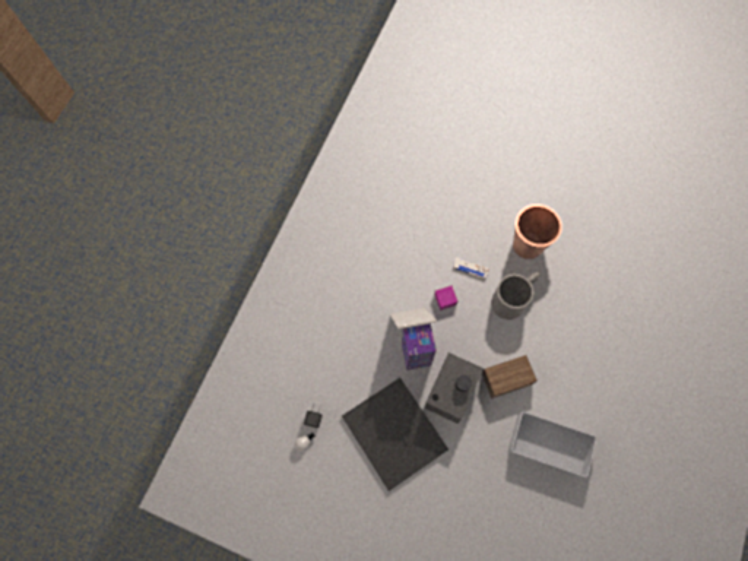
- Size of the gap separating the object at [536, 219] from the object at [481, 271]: 66 mm
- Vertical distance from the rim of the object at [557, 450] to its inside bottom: 38 mm
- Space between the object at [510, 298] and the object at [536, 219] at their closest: 40 mm
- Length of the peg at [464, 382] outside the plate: 21 mm
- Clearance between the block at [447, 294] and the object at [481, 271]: 43 mm
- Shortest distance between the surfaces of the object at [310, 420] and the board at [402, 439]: 34 mm
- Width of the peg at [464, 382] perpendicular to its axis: 27 mm
